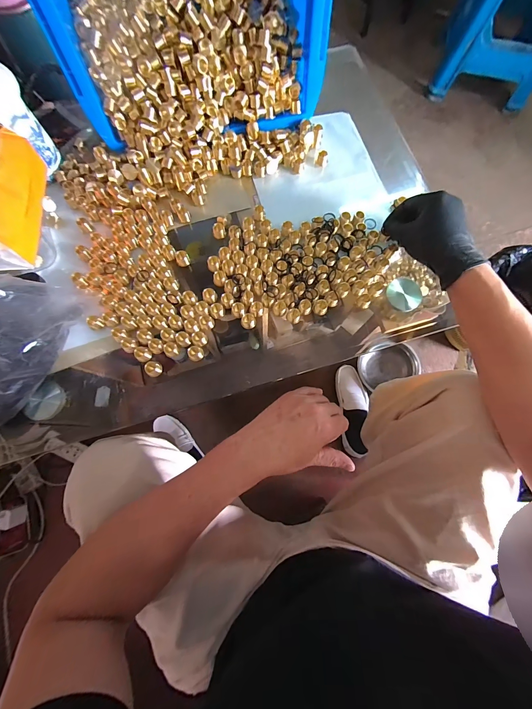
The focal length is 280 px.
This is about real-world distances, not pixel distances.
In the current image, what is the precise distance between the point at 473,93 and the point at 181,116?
4.571ft

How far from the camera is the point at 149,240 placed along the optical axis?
429 mm

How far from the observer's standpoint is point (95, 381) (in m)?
0.85

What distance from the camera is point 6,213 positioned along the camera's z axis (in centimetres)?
31.3

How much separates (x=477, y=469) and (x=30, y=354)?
568 mm

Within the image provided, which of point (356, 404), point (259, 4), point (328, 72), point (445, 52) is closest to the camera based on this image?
point (259, 4)

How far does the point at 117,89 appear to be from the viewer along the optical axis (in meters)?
0.41

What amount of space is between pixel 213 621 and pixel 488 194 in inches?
59.12

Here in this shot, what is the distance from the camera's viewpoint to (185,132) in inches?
17.35

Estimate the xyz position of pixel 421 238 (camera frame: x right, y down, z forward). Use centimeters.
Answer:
(20.6, -15.3, 36.7)

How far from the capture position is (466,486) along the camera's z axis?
354 millimetres

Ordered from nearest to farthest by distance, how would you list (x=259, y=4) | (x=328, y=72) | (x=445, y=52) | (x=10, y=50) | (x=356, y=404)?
1. (x=259, y=4)
2. (x=328, y=72)
3. (x=356, y=404)
4. (x=10, y=50)
5. (x=445, y=52)

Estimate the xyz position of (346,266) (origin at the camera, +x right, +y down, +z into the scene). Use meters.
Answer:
(0.122, -0.134, 0.419)

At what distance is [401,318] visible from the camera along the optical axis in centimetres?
66.2

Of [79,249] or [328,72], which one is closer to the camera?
[79,249]

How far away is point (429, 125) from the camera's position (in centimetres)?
117.8

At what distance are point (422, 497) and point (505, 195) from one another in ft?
4.15

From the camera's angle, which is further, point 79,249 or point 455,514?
point 79,249

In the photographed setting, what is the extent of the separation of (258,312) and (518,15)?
1.80m

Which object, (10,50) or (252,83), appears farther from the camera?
(10,50)

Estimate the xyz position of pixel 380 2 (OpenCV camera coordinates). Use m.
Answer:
(0.540, -1.655, 1.301)

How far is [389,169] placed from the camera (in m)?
0.48

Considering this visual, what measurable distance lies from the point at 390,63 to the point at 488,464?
204.4 centimetres
